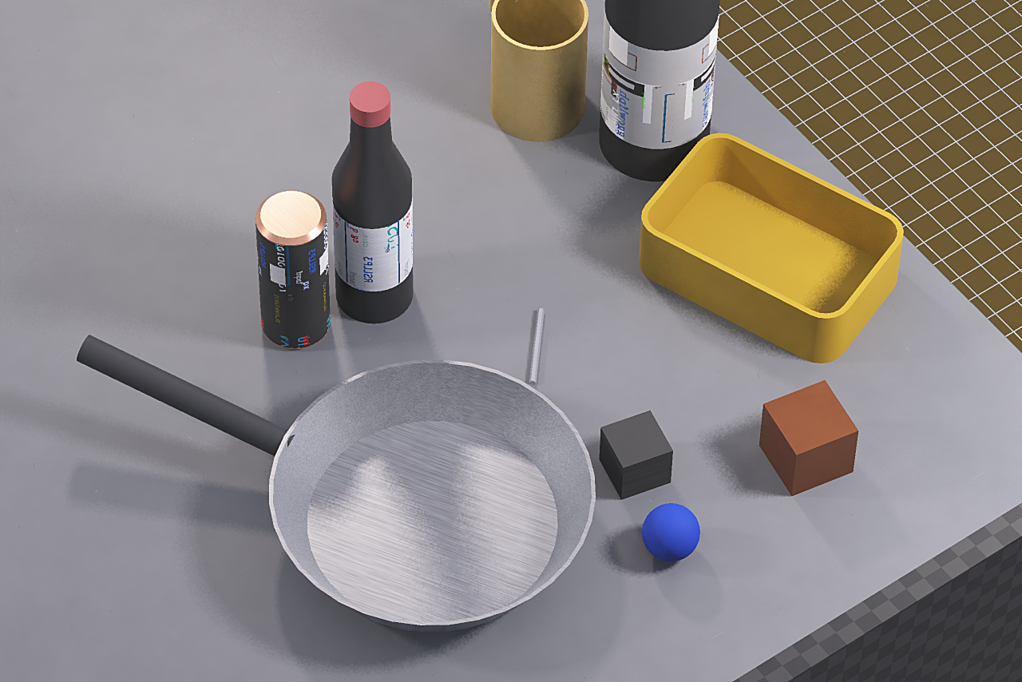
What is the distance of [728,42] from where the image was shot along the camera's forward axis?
172.84 inches

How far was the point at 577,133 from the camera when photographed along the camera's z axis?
3305mm

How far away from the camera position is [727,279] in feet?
10.348

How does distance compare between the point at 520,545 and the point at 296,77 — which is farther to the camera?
the point at 296,77

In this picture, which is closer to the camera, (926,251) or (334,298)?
(334,298)

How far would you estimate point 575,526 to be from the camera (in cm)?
303.5

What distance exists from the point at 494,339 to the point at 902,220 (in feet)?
3.776

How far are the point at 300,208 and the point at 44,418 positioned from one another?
25.5 cm

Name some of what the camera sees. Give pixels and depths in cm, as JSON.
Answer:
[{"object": "bottle", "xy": [372, 214], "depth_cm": 308.0}, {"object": "block", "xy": [808, 438], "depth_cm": 305.8}]

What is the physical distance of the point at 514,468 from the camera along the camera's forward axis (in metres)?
3.097

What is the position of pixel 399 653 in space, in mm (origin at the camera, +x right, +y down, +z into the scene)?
(-81, 227, 2999)

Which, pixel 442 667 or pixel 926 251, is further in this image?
pixel 926 251

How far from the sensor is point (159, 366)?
315.7 cm

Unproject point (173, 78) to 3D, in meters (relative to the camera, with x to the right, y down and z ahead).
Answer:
(-0.272, -0.212, 3.336)

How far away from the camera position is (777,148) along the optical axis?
3298mm

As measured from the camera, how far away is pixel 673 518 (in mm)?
3023

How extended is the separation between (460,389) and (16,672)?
39.8 cm

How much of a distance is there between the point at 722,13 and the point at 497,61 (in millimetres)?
1196
